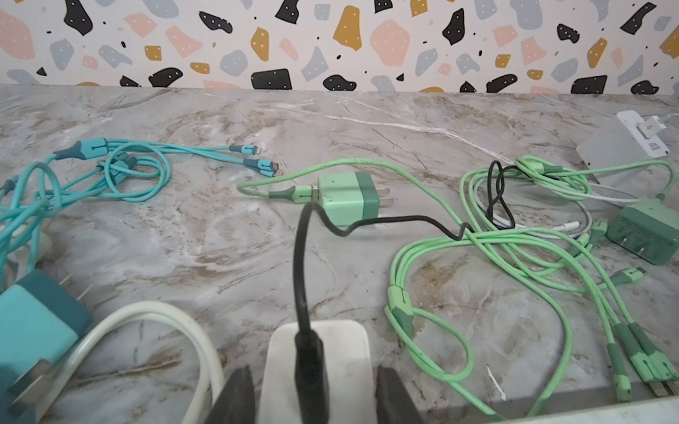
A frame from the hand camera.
Q: what depth is point [533, 345] at
Answer in cm.
A: 23.5 centimetres
Q: From the camera, how far is point [461, 13] in cm?
A: 48.5 centimetres
Q: Which would the camera see as farther away: point [416, 107] or point [84, 183]?
A: Point [416, 107]
Q: Estimate the camera's range to point [469, 144]. Answer in cm.
A: 41.7 centimetres
Q: Tell me how far into the scene point [378, 123] sits, measured from the camera. Answer in cm.
A: 43.3 centimetres
